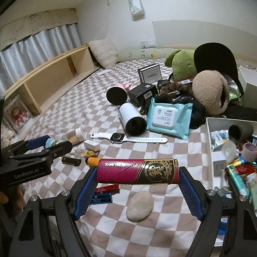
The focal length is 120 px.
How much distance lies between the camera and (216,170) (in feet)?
0.659

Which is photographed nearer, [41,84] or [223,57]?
[223,57]

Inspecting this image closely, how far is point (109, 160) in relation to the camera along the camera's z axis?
0.115m

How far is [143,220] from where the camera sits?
0.615 ft

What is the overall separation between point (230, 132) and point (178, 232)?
27.0cm

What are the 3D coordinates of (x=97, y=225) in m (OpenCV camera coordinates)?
(-0.071, 0.203, 0.194)

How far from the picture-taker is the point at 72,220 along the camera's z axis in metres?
0.051

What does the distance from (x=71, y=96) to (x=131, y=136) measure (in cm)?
59.7

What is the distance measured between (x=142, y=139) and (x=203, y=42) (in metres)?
1.207

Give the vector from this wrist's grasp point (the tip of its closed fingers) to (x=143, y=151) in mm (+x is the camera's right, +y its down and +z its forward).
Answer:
(28, 17, 199)

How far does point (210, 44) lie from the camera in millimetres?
279

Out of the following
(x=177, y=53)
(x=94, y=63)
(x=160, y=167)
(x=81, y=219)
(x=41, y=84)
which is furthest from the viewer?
(x=94, y=63)

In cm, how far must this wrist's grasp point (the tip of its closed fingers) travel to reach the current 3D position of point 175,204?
15.1

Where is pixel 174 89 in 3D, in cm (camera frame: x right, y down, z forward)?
(17.8, -15.7, 44.6)

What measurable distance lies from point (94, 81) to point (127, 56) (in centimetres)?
50.3

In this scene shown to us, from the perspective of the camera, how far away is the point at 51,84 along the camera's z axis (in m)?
0.902

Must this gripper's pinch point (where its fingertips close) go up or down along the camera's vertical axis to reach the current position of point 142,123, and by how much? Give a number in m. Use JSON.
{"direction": "up", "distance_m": 0.058}

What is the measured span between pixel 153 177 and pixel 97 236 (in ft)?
0.681

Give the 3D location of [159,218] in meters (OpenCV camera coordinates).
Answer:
(0.057, 0.173, 0.183)

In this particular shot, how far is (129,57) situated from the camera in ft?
3.587

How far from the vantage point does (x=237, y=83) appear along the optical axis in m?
0.302

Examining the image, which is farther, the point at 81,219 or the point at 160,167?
the point at 81,219

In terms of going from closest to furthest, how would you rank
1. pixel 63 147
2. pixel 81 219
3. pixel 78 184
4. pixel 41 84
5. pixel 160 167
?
pixel 78 184 → pixel 160 167 → pixel 63 147 → pixel 81 219 → pixel 41 84

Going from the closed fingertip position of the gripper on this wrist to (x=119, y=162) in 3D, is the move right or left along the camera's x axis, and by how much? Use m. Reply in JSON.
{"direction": "left", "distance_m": 0.020}

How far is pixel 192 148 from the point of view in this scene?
0.284m

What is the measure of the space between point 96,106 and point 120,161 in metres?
0.524

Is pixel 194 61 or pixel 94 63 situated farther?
pixel 94 63
